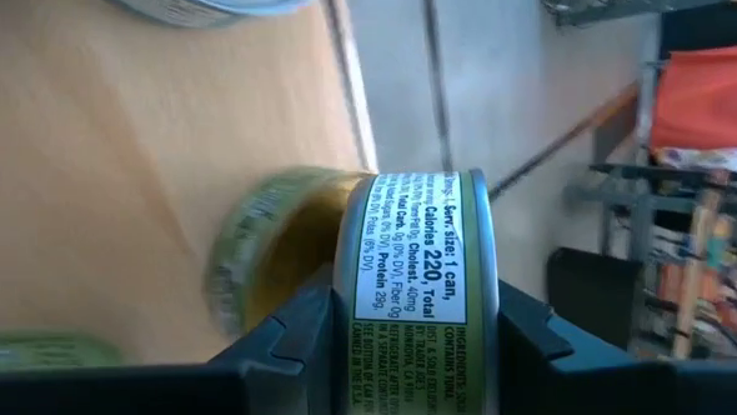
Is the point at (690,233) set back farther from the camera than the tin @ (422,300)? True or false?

true

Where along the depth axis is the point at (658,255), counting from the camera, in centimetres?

283.3 cm

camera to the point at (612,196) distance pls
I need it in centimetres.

288.0 cm

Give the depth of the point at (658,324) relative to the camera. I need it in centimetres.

309.1 cm

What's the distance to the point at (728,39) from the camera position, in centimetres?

318.1 cm

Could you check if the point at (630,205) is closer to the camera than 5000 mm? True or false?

true

